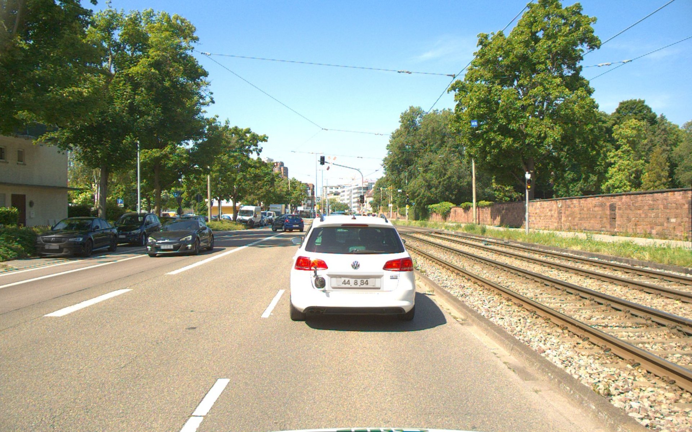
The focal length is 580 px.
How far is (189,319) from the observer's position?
8.12 metres

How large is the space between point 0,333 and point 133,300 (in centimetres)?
286

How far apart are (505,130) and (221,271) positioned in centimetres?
3432

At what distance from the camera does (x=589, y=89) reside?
43678mm

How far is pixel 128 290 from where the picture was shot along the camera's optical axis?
1098cm

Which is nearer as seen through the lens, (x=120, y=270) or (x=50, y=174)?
(x=120, y=270)

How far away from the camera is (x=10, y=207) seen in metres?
35.6

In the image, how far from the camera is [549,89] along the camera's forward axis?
4012 cm

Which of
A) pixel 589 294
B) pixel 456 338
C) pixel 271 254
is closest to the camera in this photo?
pixel 456 338

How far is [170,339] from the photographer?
6.89 meters

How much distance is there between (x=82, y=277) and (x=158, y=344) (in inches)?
339

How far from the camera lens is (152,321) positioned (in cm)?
797

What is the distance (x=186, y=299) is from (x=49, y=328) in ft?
9.06

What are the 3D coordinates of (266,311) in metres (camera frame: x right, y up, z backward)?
(-1.29, -1.44, -8.85)

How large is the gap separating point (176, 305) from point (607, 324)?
6.50 metres

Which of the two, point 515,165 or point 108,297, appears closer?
point 108,297

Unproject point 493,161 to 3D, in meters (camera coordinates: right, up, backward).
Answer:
(10.71, 3.68, -44.05)

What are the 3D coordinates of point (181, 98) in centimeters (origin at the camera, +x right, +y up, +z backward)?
(-997, 641, -3419)

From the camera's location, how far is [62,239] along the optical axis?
21939mm

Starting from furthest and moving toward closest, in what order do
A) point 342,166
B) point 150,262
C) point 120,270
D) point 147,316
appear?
point 342,166 > point 150,262 > point 120,270 > point 147,316

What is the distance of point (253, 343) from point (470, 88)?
40.3 metres

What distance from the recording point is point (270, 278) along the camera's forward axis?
13189mm

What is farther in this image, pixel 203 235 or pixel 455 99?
pixel 455 99
